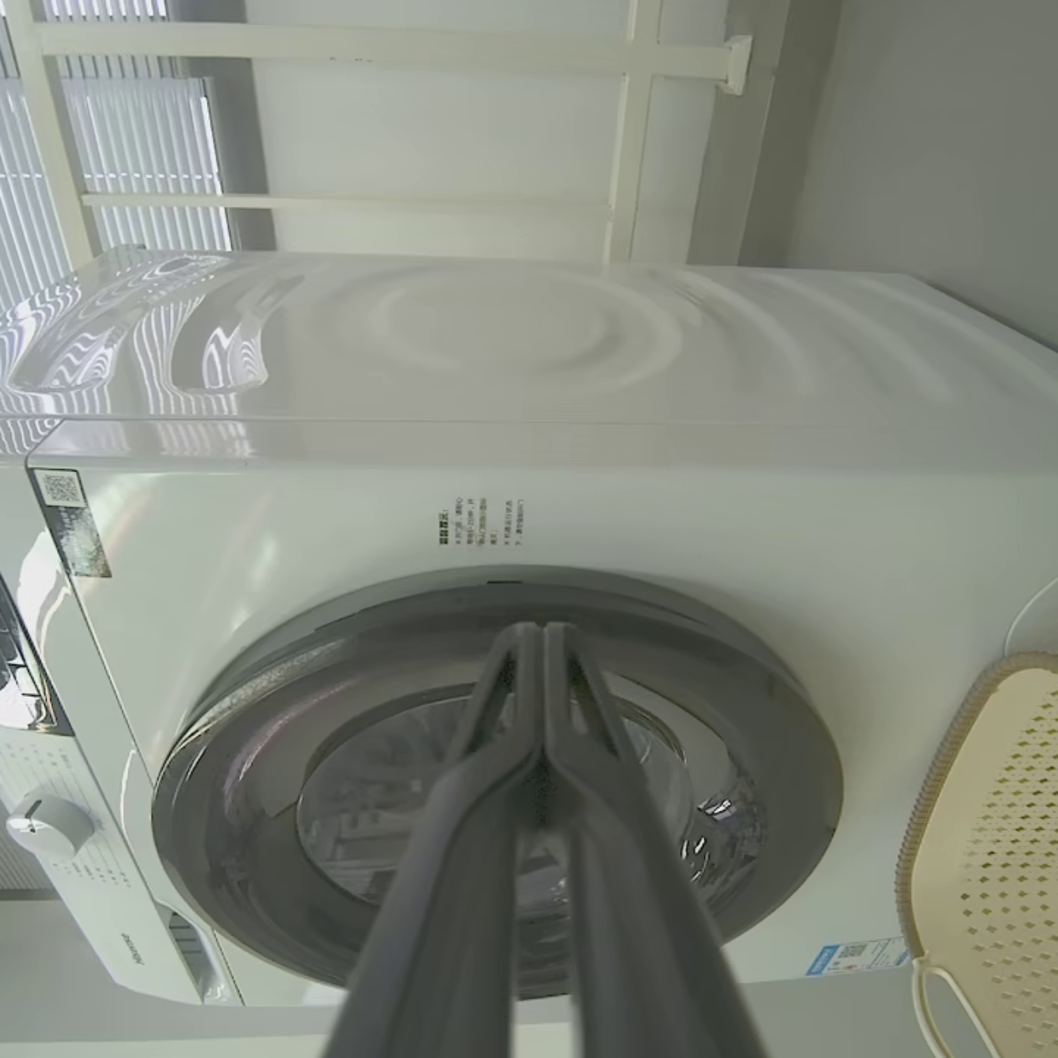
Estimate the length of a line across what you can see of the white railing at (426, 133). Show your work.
Physical span ≈ 84.8 cm
Opposite edges: (34, 133), (645, 133)
Span in the image = 645 − 34 = 611 px
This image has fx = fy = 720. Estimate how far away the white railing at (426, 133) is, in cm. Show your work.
Distance from the camera = focal length × physical span / span in the image = 720 × 84.8 / 611 = 99.9 cm
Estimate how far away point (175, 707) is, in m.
0.439
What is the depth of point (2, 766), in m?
0.481
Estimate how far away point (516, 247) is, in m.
1.106
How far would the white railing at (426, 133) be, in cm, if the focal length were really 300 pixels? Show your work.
Distance from the camera = focal length × physical span / span in the image = 300 × 84.8 / 611 = 41.6 cm
